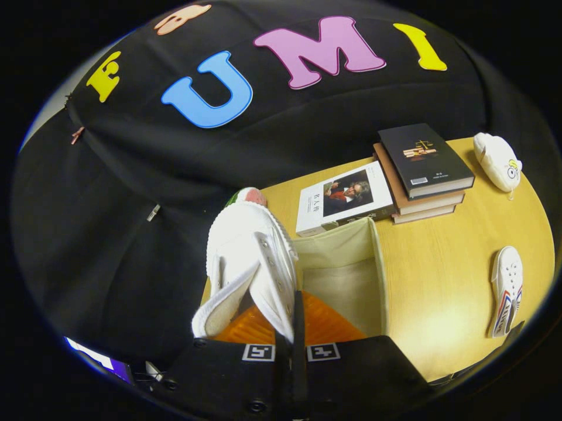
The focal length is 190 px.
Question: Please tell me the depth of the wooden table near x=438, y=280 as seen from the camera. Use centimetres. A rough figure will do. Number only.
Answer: 27

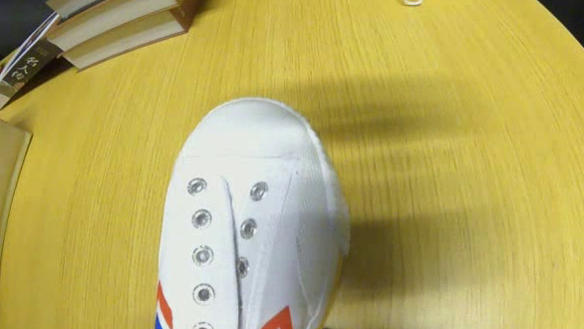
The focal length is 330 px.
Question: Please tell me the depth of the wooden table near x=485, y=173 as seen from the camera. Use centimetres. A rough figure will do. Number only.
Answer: 16

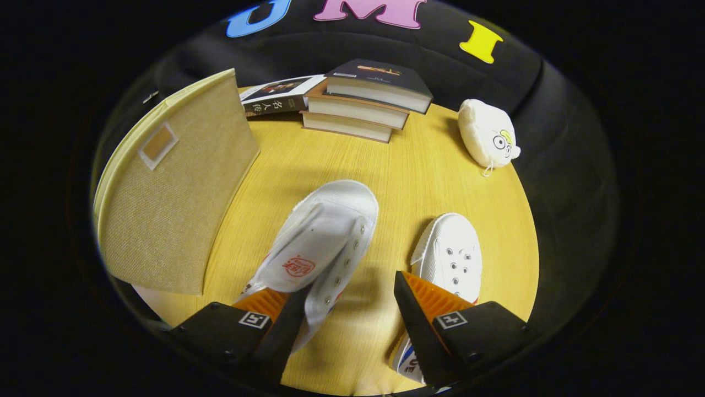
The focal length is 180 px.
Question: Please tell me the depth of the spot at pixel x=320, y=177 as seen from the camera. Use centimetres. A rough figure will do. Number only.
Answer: 26

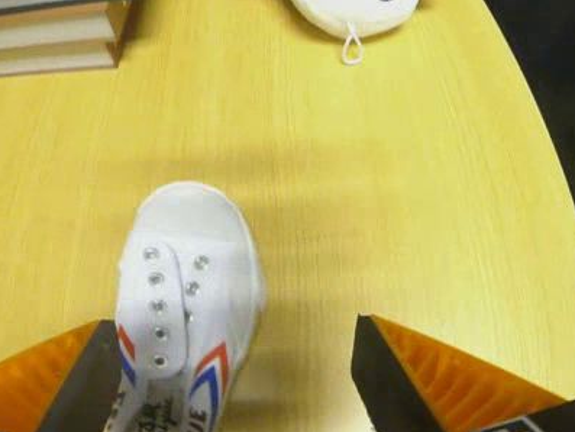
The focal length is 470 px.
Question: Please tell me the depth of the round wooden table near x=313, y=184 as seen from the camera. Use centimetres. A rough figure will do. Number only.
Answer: 34

